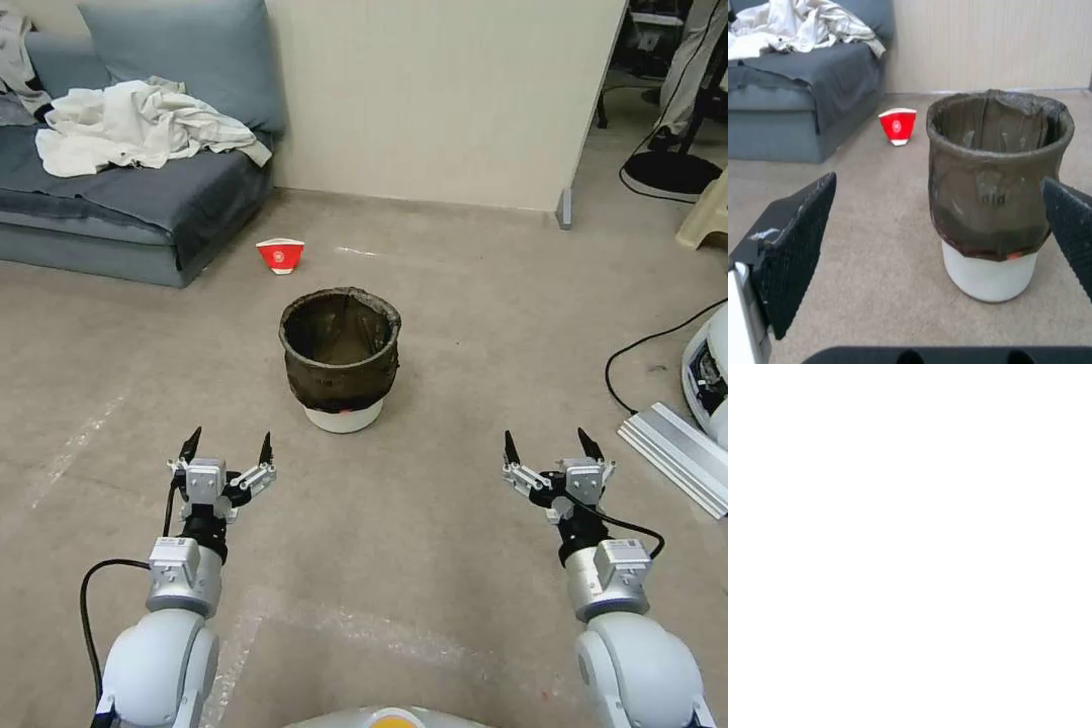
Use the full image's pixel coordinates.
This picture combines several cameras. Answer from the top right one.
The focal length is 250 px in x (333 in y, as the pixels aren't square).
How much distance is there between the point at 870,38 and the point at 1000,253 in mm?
1124

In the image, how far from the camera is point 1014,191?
37.7cm

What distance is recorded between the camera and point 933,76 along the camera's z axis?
5.045 ft

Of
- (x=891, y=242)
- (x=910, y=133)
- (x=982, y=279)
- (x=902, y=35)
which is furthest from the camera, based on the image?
(x=902, y=35)

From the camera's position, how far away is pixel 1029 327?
438 millimetres

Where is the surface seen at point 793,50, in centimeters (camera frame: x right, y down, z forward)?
(-51.8, -43.8, 109.7)

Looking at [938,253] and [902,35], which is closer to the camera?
[938,253]

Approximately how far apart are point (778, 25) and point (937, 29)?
82.8 cm

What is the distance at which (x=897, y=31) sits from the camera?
1.477 m

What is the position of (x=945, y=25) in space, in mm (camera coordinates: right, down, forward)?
(203, -672, 1420)

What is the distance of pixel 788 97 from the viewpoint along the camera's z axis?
0.868 metres

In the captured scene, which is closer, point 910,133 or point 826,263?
point 826,263

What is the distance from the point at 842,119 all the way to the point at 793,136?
210 millimetres

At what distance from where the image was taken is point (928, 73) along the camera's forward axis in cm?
153.6

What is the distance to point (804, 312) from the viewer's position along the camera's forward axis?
49.6 cm

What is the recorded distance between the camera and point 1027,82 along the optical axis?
145.3 centimetres

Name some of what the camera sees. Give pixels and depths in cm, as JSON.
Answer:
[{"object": "trash can", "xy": [996, 203], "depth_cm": 38.8}]

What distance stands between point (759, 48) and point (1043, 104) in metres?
1.113
